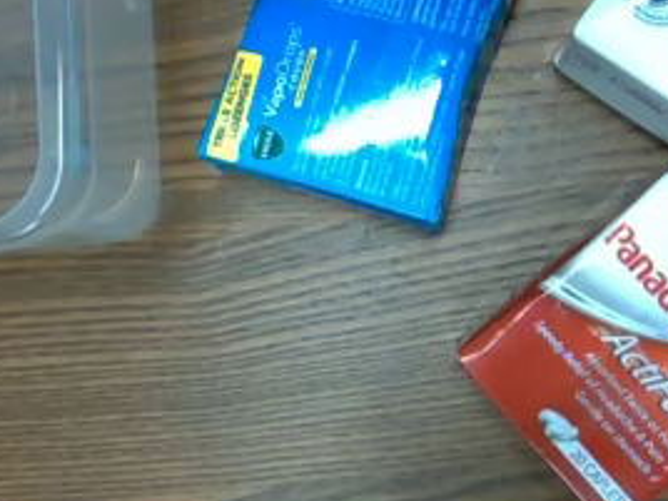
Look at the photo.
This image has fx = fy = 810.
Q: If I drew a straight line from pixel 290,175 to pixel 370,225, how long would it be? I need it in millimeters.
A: around 40 millimeters
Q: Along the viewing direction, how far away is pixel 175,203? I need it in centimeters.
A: around 29.6 centimeters
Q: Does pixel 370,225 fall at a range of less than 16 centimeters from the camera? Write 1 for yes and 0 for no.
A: 0
